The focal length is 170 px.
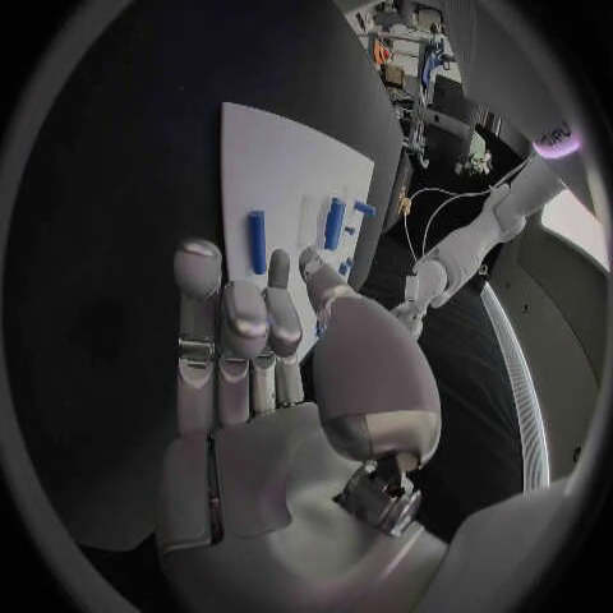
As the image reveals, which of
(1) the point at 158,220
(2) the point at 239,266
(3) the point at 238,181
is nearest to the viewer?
(1) the point at 158,220

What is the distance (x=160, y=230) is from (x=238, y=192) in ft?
0.22

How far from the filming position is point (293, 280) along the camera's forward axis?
242 millimetres

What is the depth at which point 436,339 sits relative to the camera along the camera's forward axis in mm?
1193

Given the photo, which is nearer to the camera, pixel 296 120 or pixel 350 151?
pixel 296 120

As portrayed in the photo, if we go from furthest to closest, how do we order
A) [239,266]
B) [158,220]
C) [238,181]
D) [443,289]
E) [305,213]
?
[443,289], [305,213], [239,266], [238,181], [158,220]

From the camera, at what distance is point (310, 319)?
1.192 feet

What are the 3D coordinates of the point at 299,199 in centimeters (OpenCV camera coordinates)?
(-0.3, -10.1, 18.8)

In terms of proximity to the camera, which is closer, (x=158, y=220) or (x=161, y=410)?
(x=158, y=220)

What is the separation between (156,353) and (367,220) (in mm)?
518

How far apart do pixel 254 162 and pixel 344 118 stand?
16.9 cm

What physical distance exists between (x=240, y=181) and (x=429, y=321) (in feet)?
5.72

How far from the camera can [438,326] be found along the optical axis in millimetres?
1299

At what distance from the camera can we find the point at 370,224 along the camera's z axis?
0.51 metres

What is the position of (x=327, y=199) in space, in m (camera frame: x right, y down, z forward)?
(0.037, -0.125, 0.232)

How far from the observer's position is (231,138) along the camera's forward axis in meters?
0.10

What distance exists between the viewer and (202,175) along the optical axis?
0.324 ft

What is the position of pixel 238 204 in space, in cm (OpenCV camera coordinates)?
(-5.4, -6.9, 13.0)

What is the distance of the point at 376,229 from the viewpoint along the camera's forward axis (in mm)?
596

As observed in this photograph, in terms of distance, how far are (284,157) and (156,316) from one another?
0.538 ft

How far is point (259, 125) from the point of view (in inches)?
4.34

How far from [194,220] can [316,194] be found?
0.15m

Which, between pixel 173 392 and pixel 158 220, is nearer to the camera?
pixel 158 220
